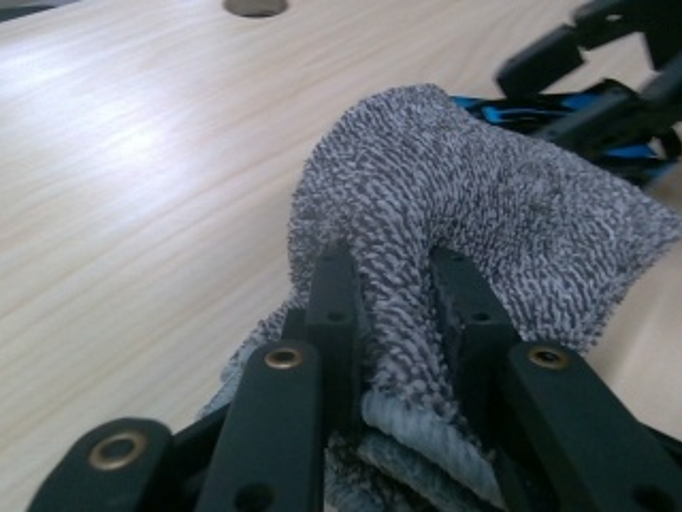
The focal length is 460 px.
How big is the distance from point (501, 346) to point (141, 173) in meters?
0.205

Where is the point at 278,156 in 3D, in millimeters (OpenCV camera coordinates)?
(-33, -51, 240)

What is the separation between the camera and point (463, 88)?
29.2 centimetres

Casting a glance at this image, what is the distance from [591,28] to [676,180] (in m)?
0.098

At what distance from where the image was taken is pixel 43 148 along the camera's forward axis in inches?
9.22

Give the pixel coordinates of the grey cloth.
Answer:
(489, 214)

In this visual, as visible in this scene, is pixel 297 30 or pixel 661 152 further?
pixel 297 30

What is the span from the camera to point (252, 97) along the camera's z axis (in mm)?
273

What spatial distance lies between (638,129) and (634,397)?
104mm

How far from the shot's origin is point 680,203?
23.6cm

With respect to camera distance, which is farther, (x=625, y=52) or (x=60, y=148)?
(x=625, y=52)

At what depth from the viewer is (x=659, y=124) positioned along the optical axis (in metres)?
0.177

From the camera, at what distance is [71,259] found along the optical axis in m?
0.192

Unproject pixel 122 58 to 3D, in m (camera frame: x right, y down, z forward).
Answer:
(-0.138, -0.124, 0.291)

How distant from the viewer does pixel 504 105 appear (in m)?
0.222

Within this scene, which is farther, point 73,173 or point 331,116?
point 331,116

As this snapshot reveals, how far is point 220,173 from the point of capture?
0.229m

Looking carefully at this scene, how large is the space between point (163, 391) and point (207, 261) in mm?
57
